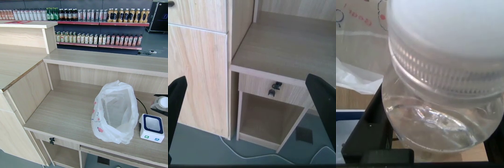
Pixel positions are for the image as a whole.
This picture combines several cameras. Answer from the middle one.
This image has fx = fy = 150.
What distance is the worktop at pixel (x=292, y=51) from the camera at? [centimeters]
about 59.4 cm
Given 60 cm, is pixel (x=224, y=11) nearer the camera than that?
yes
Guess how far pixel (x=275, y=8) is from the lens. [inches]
about 30.5 in
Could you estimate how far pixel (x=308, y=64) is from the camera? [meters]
about 0.555 m
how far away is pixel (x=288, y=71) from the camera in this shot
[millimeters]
about 519 mm
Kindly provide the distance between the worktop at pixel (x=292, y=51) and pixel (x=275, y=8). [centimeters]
about 31.1 cm
